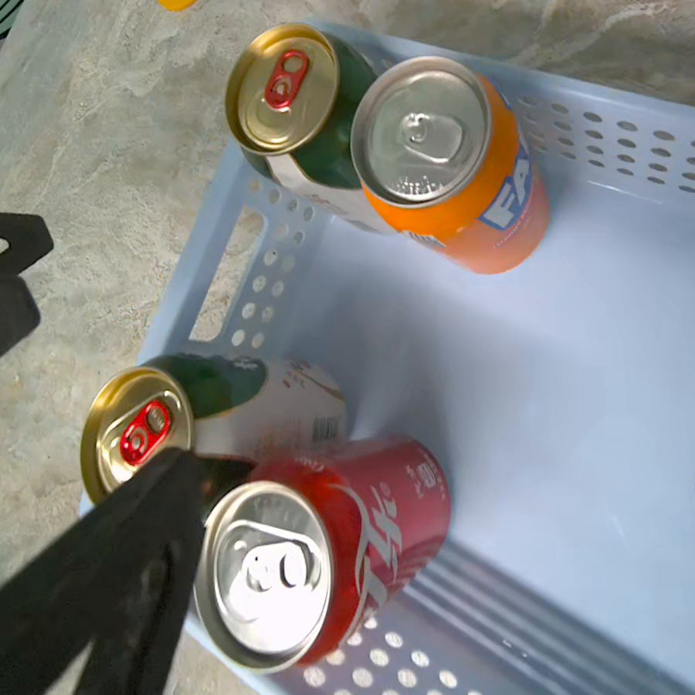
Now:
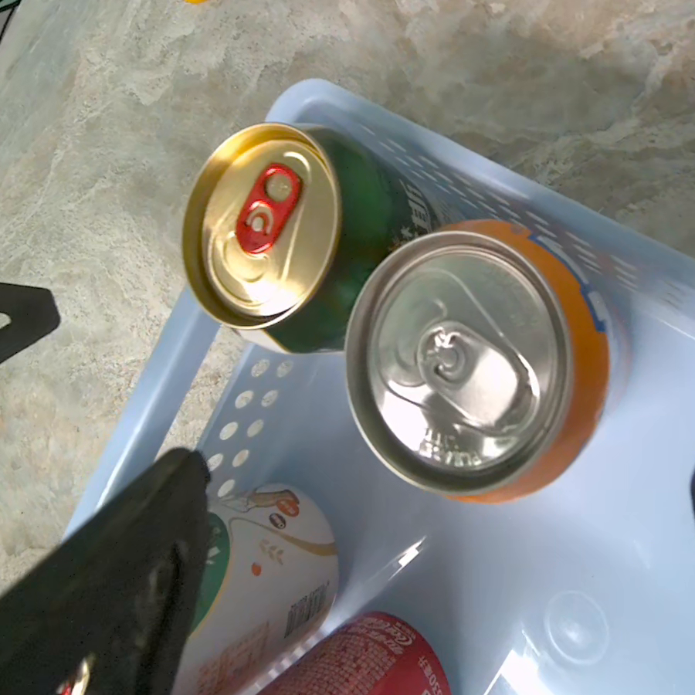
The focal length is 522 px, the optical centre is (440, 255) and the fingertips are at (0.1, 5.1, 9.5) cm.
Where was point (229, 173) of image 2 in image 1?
[258, 60]
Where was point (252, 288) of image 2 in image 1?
[277, 132]
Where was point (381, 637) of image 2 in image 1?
[386, 439]
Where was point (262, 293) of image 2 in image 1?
[284, 134]
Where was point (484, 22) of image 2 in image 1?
out of view
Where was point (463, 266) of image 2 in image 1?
[425, 83]
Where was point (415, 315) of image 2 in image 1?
[395, 114]
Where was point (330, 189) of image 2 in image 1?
[329, 61]
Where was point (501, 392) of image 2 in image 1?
[451, 145]
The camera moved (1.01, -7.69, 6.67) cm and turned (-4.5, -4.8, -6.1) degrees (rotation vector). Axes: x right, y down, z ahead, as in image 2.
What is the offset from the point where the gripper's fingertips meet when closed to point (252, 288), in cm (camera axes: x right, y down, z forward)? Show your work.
Match in image 1: (277, 132)
Lens distortion: small
Corrected for the turn = (277, 132) rotated by (4.5, 4.8, 6.1) degrees = (337, 77)
Parallax in y = 77 - 288 = -211 px
Pixels from centre = 77 - 255 = -178 px
Depth = (focal length · move down - pixels from centre · move ahead) / parallax = (522 · (-7.69) - (-178) · 6.67) / (-211) = (-4014.18 - (-1187.26)) / (-211) = -2826.92 / (-211) = 13.4 cm
Right of the camera = (x - centre x) · depth / focal length = (252 - 440) · 13.4 / 522 = -4.8 cm
Down from the camera = (y - centre y) · depth / focal length = (288 - 255) · 13.4 / 522 = 0.8 cm
From the fingertips = (right, down, depth) - fingertips = (-4.8, 0.8, 13.4) - (0.1, 5.1, 9.5) = (-4.9, -4.3, 3.9) cm
Between the fingers? no
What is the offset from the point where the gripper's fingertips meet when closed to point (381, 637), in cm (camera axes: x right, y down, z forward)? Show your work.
Match in image 1: (386, 439)
Lens distortion: small
Corrected for the turn = (386, 439) rotated by (4.5, 4.8, 6.1) degrees = (414, 389)
Parallax in y = 389 - 637 = -248 px
Pixels from centre = 389 - 255 = 134 px
Depth = (focal length · move down - pixels from centre · move ahead) / parallax = (522 · (-7.69) - 134 · 6.67) / (-248) = (-4014.18 - 893.78) / (-248) = -4907.96 / (-248) = 19.8 cm
Right of the camera ≈ -2.3 cm
Down from the camera ≈ 13.5 cm
From the fingertips = (right, down, depth) - fingertips = (-2.3, 13.5, 19.8) - (0.1, 5.1, 9.5) = (-2.4, 8.4, 10.3) cm
Between the fingers? no
